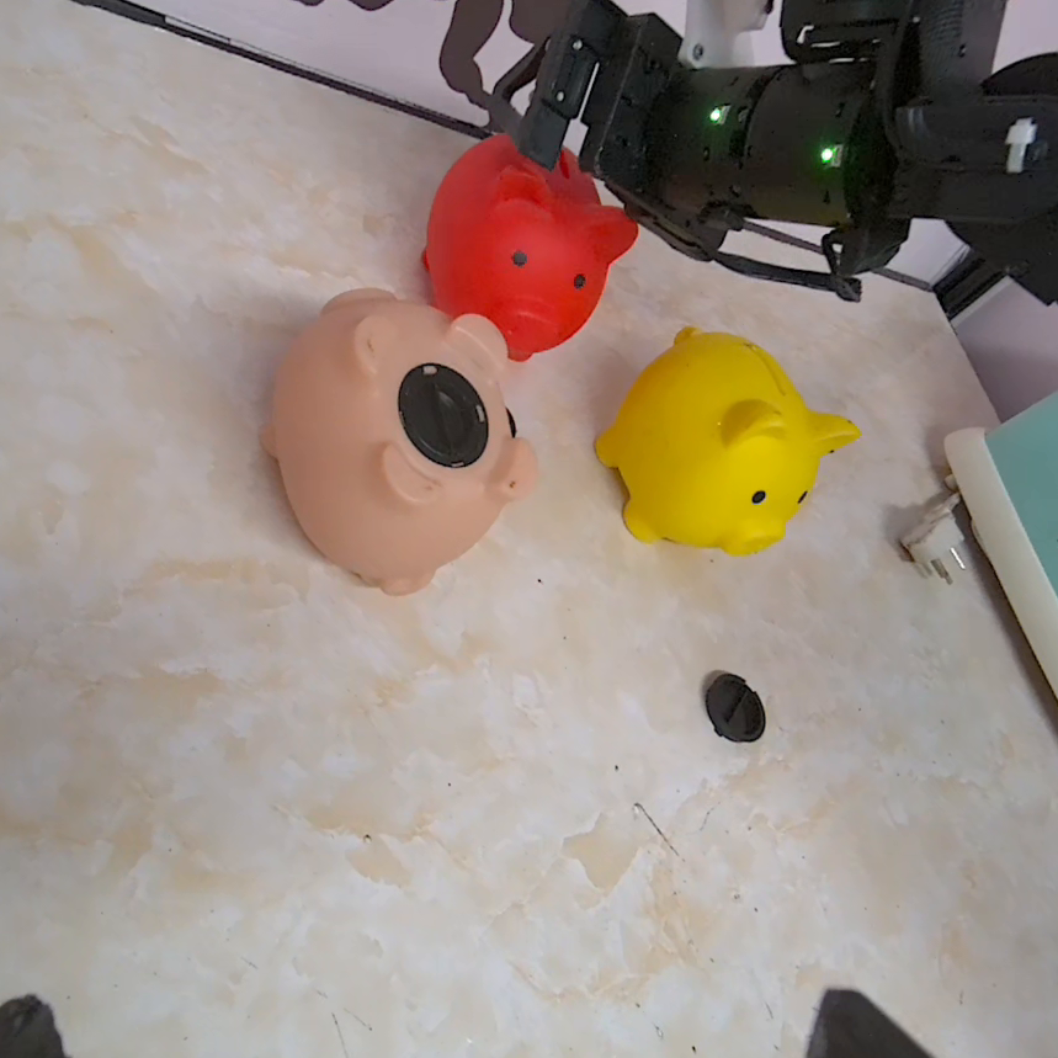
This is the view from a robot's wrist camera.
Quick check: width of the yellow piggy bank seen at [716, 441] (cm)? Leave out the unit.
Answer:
10.9
